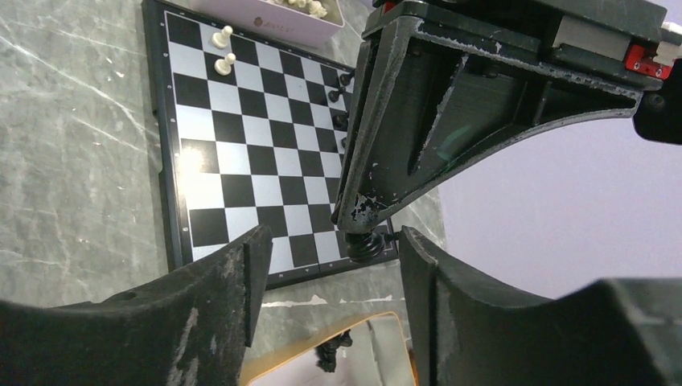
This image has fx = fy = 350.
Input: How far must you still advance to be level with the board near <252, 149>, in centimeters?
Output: 17.3
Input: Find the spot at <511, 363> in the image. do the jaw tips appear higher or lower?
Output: higher
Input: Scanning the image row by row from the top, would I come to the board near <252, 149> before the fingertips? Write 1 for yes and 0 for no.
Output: 1
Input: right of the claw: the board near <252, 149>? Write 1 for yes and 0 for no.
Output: 0
